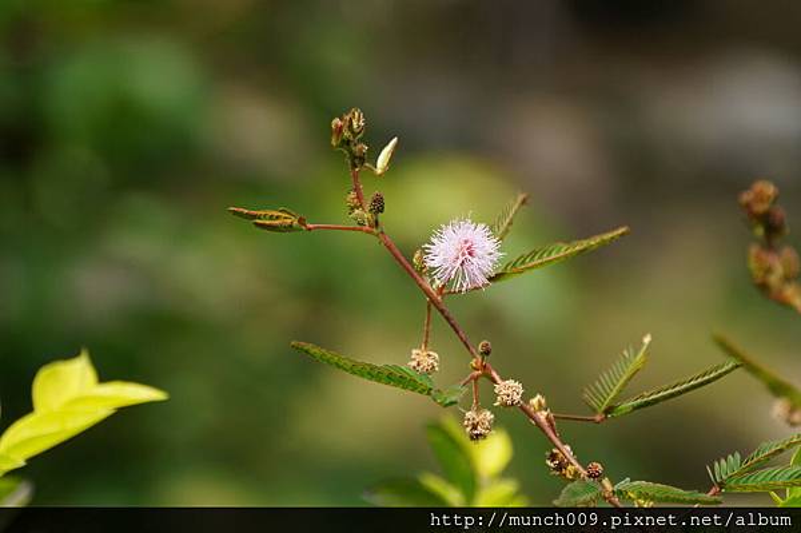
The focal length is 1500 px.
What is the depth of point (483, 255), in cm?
36.2
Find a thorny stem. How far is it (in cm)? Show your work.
Location: (463, 337)
Edges: (351, 171), (613, 505)
Size in the image = √((613 − 351)² + (505 − 171)²) = 424 px
Real size ≈ 9.5 cm
Distance = focal length × real size / size in the image = 1500 × 9.5 / 424 = 33.6 cm
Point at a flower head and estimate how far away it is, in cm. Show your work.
Location: (462, 254)
Edges: (425, 261), (499, 245)
Size in the image = √((499 − 425)² + (261 − 245)²) = 76 px
Real size ≈ 1.8 cm
Distance = focal length × real size / size in the image = 1500 × 1.8 / 76 = 35.5 cm
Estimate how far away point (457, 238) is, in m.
0.36
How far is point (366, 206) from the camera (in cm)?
35.1
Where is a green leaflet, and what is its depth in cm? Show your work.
Location: (383, 374)
Edges: (291, 345), (459, 397)
Size in the image = √((459 − 291)² + (397 − 345)²) = 176 px
Real size ≈ 3.8 cm
Distance = focal length × real size / size in the image = 1500 × 3.8 / 176 = 32.4 cm
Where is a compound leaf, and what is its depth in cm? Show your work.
Location: (554, 254)
Edges: (490, 278), (628, 230)
Size in the image = √((628 − 490)² + (278 − 230)²) = 146 px
Real size ≈ 3.4 cm
Distance = focal length × real size / size in the image = 1500 × 3.4 / 146 = 34.9 cm
